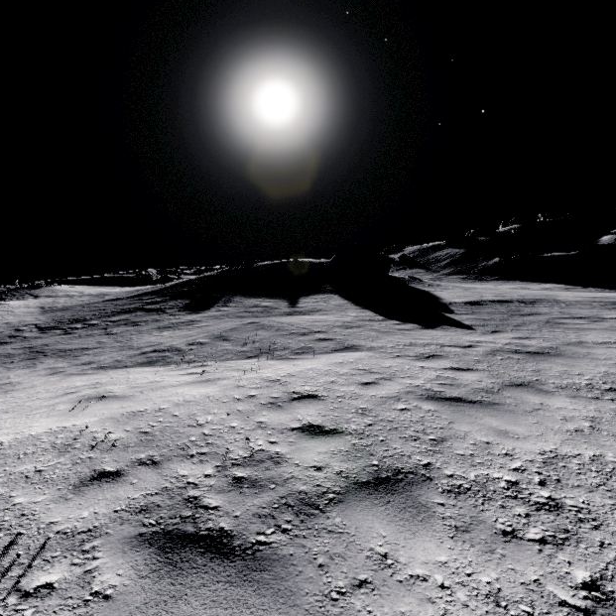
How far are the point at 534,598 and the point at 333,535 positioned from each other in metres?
1.31

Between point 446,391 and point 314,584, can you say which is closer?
point 314,584

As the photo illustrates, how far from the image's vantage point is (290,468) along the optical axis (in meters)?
3.28

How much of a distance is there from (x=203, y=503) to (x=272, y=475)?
68 cm

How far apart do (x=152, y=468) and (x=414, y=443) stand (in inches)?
115

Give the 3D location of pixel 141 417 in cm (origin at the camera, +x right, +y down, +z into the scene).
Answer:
(-227, 150, 431)

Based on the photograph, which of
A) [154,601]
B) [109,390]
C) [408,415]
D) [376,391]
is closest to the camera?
[154,601]

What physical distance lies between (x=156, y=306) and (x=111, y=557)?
2128 cm

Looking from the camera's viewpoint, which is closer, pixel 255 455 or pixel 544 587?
pixel 544 587

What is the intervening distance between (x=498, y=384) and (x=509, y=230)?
268ft

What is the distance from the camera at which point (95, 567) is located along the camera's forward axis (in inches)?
85.0

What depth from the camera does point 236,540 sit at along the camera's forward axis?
7.91 ft

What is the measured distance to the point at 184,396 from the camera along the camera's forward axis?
5.07 metres

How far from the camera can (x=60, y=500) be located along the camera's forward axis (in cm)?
276

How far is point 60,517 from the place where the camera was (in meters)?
2.58

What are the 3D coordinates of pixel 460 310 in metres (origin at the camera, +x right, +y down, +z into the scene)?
(7.11, 0.17, 14.84)

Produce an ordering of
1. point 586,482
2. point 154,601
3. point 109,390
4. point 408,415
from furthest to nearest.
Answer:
point 109,390 → point 408,415 → point 586,482 → point 154,601

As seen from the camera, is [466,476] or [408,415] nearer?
[466,476]

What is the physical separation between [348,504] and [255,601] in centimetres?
108

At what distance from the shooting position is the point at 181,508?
2713mm

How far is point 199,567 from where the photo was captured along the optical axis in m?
2.18

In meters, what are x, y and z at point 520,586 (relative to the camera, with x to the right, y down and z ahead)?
(1.38, 1.82, 2.07)

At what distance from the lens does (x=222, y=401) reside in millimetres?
4883
